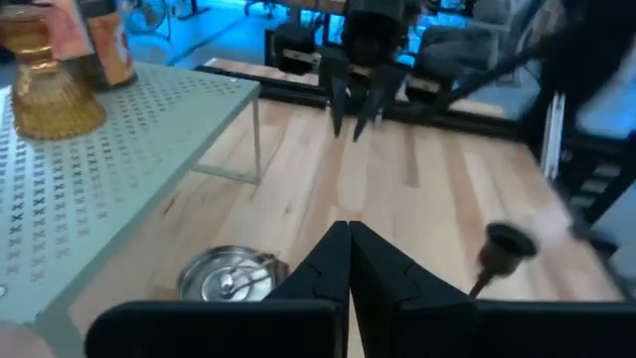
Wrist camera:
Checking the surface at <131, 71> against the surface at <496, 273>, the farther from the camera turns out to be the surface at <131, 71>.
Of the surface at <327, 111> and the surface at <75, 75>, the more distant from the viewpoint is the surface at <327, 111>.
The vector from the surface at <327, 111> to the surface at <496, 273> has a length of 535 mm.
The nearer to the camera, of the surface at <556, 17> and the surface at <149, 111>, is the surface at <149, 111>.
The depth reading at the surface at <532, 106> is 632 mm.
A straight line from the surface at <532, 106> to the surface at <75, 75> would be 728 mm long.
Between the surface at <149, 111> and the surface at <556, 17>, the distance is 663 mm.
